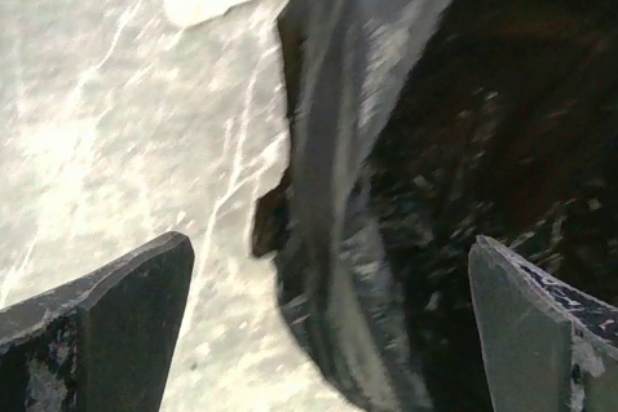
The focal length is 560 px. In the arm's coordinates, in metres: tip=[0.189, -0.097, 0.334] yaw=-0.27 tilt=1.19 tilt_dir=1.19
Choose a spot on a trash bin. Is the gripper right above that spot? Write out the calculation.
Trash bin: pixel (587, 87)
Going straight down, the gripper lands at: (241, 310)
Offset right in the picture ≈ 0.197 m
Offset up in the picture ≈ 0.133 m
Picture right, in the arm's axes = (cos(yaw), sin(yaw)) = (cos(-0.27), sin(-0.27)) = (0.964, -0.267)
Picture up, in the arm's axes = (-sin(yaw), cos(yaw)) = (0.267, 0.964)
Move = offset right × picture right + offset up × picture up = 0.197 × (0.964, -0.267) + 0.133 × (0.267, 0.964) = (0.225, 0.076) m
Target = tip + move = (0.189, -0.097) + (0.225, 0.076) = (0.414, -0.021) m
Distance to move = √(0.225² + 0.076²) = 0.237 m
Lined up (within 0.02 m)? 0.237 ≥ 0.02, so no
